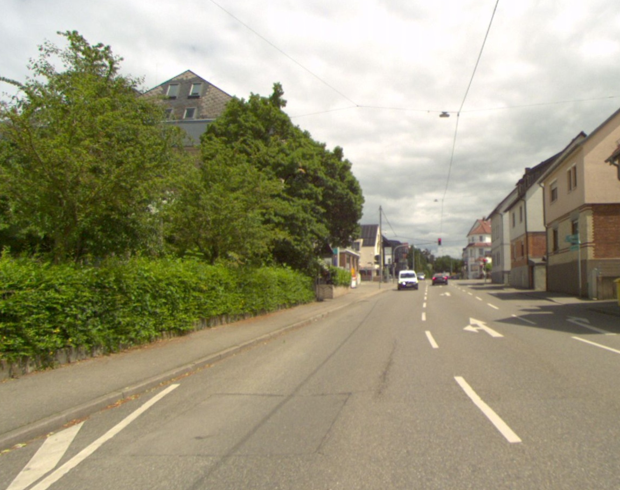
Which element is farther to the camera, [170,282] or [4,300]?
[170,282]

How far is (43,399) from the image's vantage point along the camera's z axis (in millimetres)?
7243

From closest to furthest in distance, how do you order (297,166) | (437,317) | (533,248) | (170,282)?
(170,282), (437,317), (297,166), (533,248)

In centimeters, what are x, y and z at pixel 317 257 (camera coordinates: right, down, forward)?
(64, 69, 2546)

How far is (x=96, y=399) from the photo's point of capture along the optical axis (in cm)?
713

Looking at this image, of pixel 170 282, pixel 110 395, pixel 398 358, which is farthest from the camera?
pixel 170 282

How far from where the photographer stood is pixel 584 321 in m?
13.0

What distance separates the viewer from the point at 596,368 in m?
6.92

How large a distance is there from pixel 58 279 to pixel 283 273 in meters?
12.4

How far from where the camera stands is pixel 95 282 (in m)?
10.3

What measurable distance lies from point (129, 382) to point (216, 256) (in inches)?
358

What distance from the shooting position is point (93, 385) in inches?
311

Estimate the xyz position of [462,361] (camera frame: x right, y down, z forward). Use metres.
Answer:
(2.77, 2.09, 8.33)

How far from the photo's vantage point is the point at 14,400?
23.7 ft

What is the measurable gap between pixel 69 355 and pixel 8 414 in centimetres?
242

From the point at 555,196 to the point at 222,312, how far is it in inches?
943

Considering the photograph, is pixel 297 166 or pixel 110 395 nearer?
pixel 110 395

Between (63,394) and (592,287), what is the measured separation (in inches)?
882

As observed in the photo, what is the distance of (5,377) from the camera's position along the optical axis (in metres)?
7.90

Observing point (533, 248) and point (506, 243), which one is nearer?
point (533, 248)

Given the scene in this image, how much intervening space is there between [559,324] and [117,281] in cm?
1087

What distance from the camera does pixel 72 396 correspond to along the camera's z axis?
733cm

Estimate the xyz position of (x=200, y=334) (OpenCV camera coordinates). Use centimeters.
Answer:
(-266, 237, 1349)
